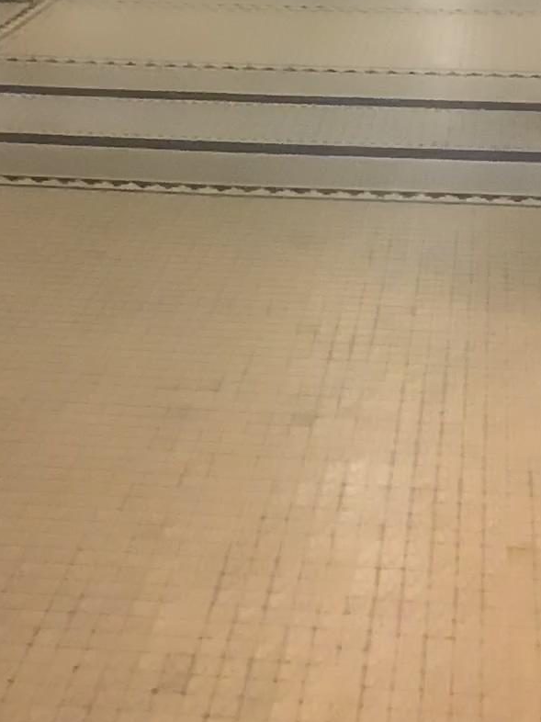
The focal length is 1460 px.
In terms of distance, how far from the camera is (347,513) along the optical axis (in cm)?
268

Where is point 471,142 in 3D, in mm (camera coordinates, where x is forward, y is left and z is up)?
(4621, -645, 699)

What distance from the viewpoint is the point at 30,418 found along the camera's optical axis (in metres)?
3.03

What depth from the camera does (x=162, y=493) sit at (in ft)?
9.03

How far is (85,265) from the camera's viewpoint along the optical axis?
3.77 meters

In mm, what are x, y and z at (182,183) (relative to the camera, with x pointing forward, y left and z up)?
(4358, 265, 531)

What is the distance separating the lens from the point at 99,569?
254cm

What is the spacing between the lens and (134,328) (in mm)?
3413

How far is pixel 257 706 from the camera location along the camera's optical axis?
2210 millimetres

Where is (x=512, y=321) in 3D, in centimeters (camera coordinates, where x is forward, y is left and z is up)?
(343, -57, 9)

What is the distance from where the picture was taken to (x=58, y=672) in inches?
90.2

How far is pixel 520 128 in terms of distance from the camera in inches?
186
